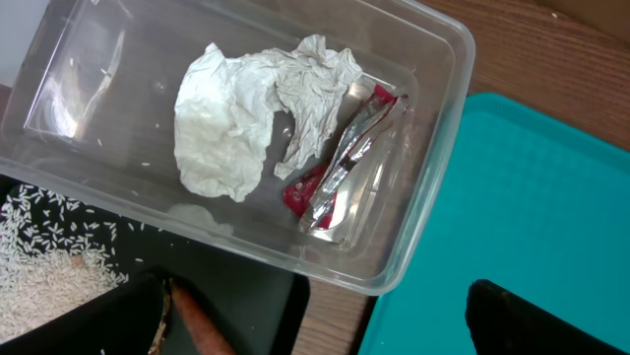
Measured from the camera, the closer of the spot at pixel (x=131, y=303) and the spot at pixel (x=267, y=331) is the spot at pixel (x=131, y=303).
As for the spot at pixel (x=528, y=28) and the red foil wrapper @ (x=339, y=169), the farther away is the spot at pixel (x=528, y=28).
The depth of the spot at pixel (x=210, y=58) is 265 millimeters.
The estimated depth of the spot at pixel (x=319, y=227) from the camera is 287 millimeters.
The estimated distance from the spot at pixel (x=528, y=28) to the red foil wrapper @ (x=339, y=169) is 263 millimeters.
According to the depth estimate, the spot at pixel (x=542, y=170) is 332 millimeters from the camera.
